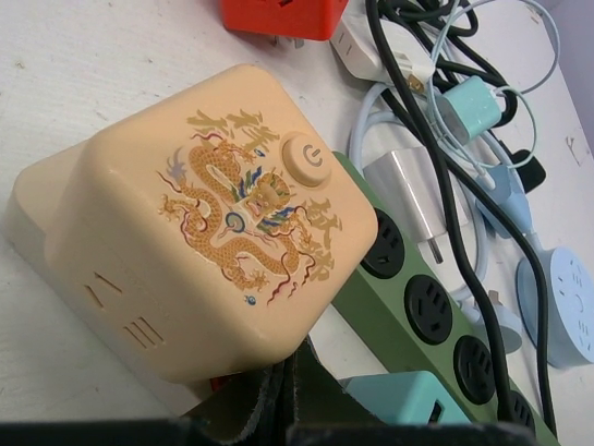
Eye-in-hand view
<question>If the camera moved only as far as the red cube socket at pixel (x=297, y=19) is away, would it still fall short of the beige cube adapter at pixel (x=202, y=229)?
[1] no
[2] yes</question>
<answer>[1] no</answer>
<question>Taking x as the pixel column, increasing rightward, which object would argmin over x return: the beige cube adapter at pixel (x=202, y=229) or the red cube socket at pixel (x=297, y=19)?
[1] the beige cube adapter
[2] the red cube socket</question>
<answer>[1] the beige cube adapter</answer>
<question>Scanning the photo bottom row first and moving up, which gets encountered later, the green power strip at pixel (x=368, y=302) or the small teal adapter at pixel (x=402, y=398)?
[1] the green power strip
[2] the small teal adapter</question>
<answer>[1] the green power strip</answer>
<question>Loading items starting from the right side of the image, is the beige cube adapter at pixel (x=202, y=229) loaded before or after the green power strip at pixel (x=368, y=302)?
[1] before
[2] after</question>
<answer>[2] after</answer>
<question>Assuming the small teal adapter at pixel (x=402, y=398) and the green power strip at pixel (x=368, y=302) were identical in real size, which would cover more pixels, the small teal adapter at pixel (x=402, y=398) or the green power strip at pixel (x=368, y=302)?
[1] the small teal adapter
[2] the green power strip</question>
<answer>[1] the small teal adapter</answer>
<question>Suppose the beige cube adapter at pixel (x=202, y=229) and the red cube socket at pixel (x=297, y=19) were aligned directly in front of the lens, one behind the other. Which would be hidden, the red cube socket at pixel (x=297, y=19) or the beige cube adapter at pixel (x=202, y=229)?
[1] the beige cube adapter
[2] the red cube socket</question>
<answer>[2] the red cube socket</answer>
